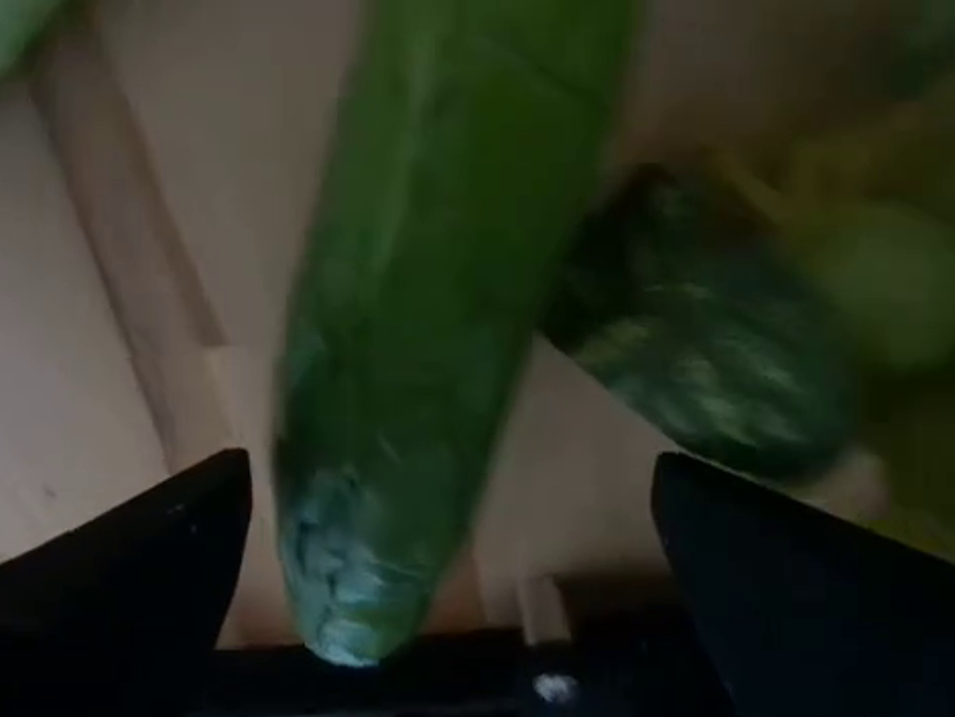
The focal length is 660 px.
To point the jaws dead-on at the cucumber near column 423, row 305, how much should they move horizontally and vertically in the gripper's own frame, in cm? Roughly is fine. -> Translate 1 centimetre to the left and 4 centimetres up.
